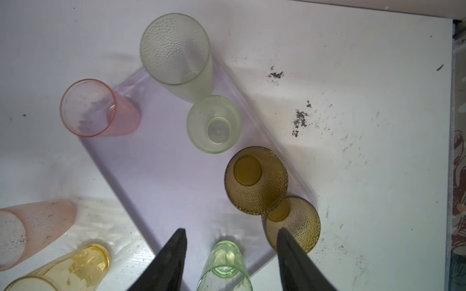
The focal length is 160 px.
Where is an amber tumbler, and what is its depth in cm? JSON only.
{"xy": [256, 175], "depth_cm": 29.1}
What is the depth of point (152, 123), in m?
0.295
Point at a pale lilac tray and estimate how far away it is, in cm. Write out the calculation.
Position in the image: (164, 178)
Edge pixels: (129, 79), (265, 263)
Size in pixels = sqrt((265 - 129)**2 + (263 - 79)**2) = 229 px
True size ~ 39.3 cm
Depth = focal length * true size / size in pixels = 160 * 39.3 / 229 = 27.5 cm
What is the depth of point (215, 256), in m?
0.238
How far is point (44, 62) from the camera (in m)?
0.300
